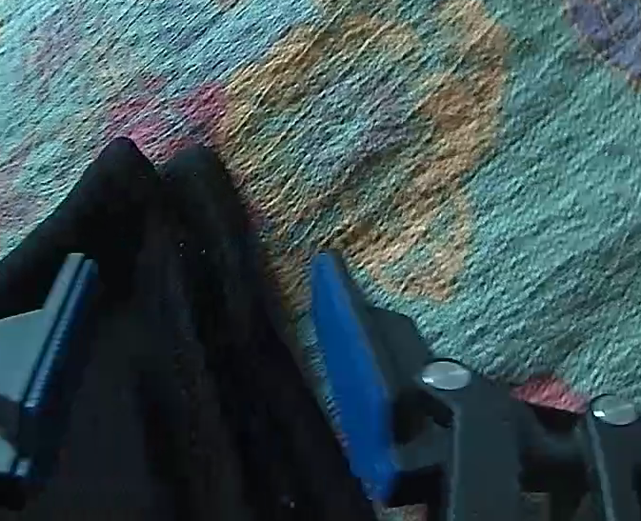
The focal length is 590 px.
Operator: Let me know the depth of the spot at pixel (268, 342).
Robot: 13.3cm
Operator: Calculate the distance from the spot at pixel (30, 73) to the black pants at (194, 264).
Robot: 12.6cm
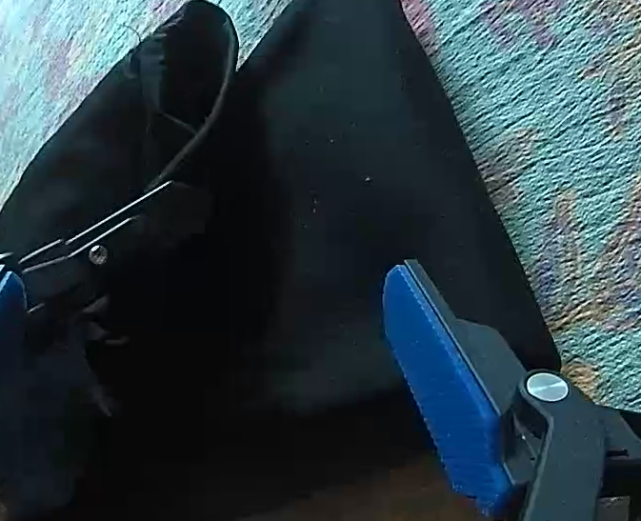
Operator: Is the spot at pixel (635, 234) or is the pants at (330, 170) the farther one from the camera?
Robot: the pants at (330, 170)
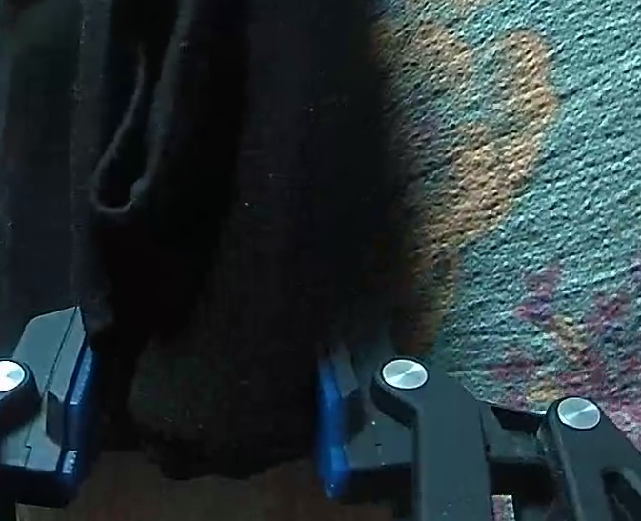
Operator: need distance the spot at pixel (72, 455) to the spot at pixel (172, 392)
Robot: 4.1cm
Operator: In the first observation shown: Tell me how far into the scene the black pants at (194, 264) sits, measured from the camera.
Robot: 14.4cm
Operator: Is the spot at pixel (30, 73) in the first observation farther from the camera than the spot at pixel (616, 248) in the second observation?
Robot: yes
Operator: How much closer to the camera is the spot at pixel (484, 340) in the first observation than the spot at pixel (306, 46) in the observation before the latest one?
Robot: 9.4cm
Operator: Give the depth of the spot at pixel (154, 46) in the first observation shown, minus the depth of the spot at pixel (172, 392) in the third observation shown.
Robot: 5.9cm
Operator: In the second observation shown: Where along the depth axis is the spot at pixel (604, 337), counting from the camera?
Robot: 15.1cm
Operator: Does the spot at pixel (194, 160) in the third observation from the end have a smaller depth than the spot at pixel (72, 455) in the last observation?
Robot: no
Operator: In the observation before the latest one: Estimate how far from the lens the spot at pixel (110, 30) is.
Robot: 42.4cm
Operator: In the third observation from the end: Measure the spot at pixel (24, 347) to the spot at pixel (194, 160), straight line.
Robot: 7.9cm
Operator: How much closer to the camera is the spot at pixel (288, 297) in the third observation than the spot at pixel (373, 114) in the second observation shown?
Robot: 7.4cm
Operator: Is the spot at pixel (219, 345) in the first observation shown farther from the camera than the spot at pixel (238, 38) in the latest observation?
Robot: yes
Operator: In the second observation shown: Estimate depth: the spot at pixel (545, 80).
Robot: 17.7cm
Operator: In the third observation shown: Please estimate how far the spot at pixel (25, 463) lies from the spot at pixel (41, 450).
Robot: 0.3cm
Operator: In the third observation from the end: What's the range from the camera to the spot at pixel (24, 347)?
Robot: 8.7cm
